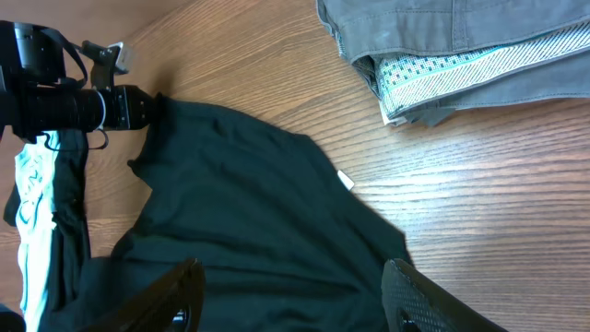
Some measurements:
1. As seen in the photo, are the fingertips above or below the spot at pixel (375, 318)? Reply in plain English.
The fingertips appear above the spot at pixel (375, 318) in the photo.
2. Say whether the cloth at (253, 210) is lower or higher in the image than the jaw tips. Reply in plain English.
The cloth at (253, 210) is higher in the image.
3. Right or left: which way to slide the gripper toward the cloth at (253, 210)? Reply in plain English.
Going by the photo, left.
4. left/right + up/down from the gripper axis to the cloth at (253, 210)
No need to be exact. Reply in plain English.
Move the gripper 6 cm left and 16 cm down.
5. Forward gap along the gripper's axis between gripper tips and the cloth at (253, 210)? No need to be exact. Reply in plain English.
Around 29 cm forward.
